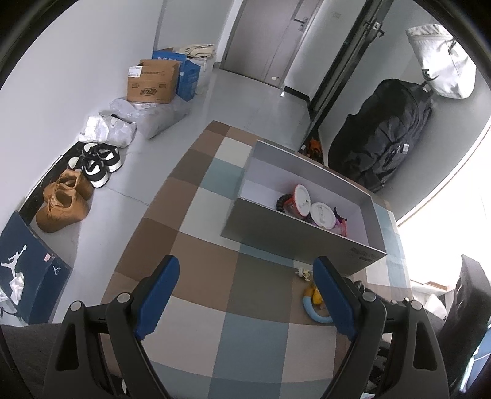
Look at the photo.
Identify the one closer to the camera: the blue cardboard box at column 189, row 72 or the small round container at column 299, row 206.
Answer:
the small round container
